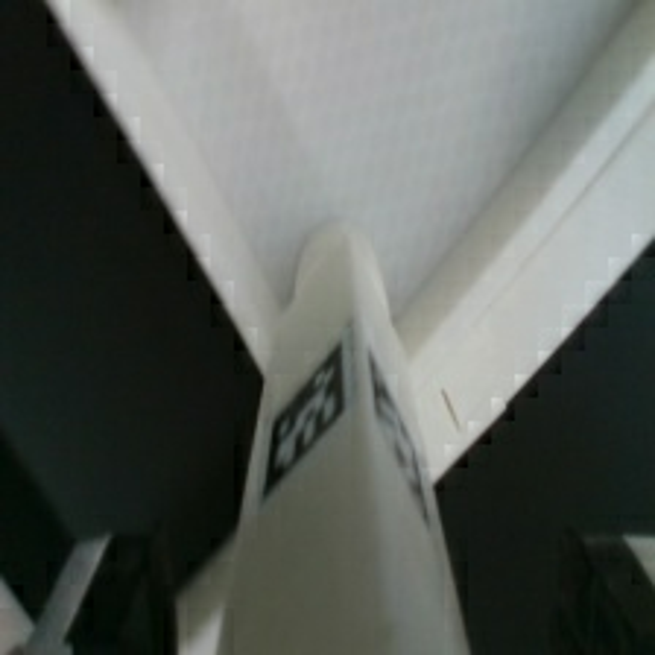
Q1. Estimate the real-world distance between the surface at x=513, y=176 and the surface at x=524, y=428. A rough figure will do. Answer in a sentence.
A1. It comes to 0.06 m.

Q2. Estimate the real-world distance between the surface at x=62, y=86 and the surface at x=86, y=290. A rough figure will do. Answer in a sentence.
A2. It comes to 0.04 m.

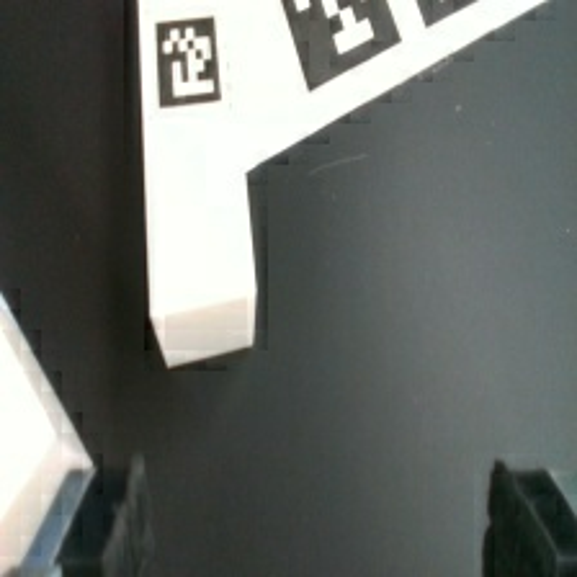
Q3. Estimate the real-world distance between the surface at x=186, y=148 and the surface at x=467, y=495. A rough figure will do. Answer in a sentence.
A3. It comes to 0.12 m.

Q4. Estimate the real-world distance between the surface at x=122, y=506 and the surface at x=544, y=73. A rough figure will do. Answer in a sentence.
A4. It comes to 0.20 m.

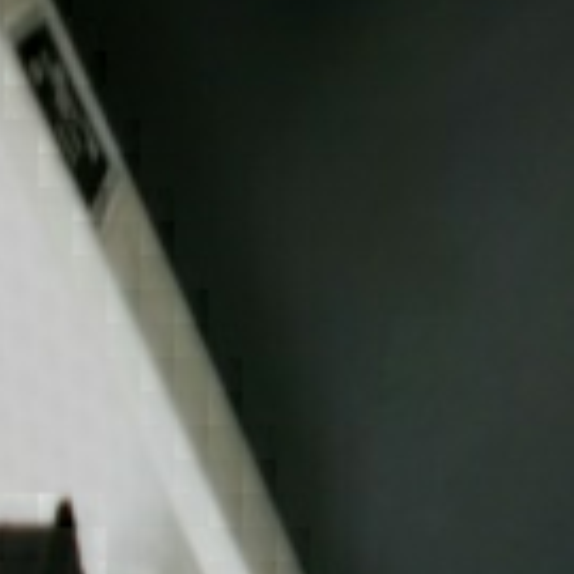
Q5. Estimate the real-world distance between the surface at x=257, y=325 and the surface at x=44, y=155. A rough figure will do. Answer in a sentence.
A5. It comes to 0.05 m.

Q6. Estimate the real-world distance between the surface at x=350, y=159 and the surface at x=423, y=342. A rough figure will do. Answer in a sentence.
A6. It comes to 0.03 m.

